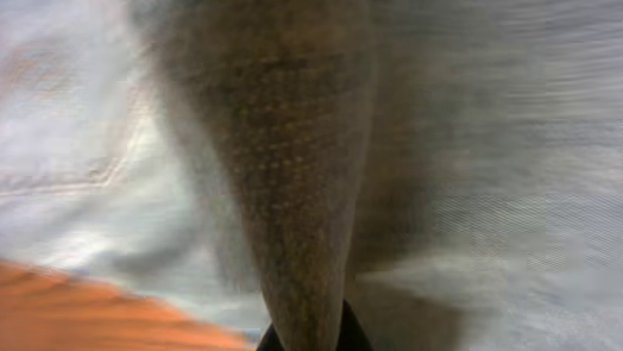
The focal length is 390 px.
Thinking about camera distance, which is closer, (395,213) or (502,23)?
(502,23)

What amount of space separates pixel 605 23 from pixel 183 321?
0.253 meters

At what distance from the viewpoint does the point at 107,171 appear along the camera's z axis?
198 mm

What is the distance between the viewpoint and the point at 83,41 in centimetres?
18.4

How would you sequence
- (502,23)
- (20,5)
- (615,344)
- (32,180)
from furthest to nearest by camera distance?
(32,180) > (20,5) > (615,344) > (502,23)

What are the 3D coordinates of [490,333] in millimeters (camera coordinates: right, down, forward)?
(85, 75, 180)

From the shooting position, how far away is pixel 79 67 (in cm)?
18.6

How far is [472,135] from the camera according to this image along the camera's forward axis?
0.158 m

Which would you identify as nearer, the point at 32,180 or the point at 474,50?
the point at 474,50

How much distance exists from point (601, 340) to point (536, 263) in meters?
0.045

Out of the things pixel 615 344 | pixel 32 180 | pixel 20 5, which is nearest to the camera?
pixel 615 344

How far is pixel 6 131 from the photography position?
0.197 m

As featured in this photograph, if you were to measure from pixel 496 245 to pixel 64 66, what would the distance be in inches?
8.65

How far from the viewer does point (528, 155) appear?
0.155 m

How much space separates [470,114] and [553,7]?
0.046 m

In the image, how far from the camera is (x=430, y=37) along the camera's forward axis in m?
0.151

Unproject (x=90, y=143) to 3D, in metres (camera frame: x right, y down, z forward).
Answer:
(-0.110, -0.016, 0.192)

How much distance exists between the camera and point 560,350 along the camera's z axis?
0.570 ft

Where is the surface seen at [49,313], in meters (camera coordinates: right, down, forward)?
(-0.177, 0.093, 0.259)

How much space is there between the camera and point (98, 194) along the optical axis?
0.663 feet

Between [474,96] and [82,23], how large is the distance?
180mm

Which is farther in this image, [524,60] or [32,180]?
[32,180]

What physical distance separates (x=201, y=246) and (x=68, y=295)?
11.5 cm
